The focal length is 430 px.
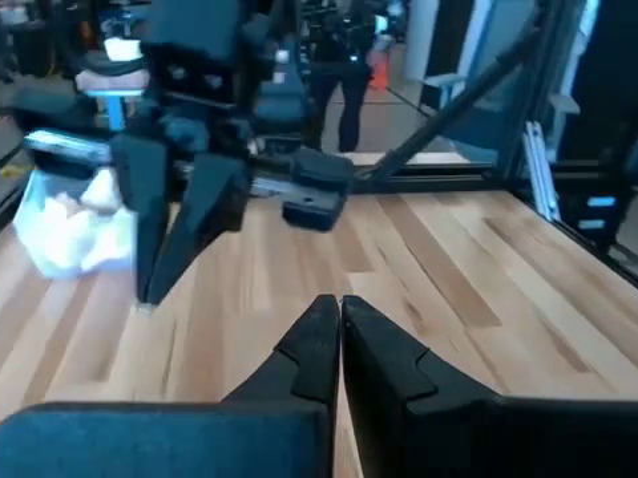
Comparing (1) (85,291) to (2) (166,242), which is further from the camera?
(1) (85,291)

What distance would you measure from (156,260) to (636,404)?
194 millimetres

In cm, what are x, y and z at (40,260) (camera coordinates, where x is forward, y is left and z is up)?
(42.3, 28.3, -2.2)

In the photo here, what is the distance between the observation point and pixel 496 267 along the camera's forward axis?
504 mm

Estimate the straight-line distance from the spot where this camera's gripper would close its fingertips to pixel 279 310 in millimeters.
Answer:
315

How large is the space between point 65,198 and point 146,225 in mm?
378

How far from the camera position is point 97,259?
444mm

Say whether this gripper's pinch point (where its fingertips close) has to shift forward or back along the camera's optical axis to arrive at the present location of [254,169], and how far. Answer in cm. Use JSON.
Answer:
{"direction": "forward", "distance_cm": 13.1}

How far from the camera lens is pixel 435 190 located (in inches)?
26.95

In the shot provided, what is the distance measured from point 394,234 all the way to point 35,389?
415mm

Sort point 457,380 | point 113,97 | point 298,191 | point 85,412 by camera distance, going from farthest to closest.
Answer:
point 113,97 > point 298,191 > point 457,380 > point 85,412

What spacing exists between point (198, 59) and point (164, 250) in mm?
91

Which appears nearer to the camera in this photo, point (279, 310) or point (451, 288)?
point (279, 310)

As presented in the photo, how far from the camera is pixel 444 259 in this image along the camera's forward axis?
20.17 inches

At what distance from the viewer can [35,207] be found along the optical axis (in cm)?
47.3

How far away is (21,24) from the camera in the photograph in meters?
4.516

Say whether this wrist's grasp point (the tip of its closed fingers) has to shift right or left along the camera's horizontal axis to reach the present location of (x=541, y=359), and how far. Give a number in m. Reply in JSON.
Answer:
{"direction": "right", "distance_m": 0.188}

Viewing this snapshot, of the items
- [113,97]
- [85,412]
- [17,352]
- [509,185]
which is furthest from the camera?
[113,97]

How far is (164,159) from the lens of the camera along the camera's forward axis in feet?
0.698

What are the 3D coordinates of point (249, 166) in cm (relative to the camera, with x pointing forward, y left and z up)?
(23.9, 3.9, 4.0)

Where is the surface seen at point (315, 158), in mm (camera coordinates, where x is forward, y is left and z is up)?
(234, 2, 43)

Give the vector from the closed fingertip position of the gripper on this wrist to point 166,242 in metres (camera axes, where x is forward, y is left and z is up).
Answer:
(0.094, 0.079, 0.018)

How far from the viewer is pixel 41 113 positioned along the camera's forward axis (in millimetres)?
211

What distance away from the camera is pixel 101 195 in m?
0.533

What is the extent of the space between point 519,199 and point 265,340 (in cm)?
48.6

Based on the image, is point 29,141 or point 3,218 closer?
point 29,141

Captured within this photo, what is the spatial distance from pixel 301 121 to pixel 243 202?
14.59 inches
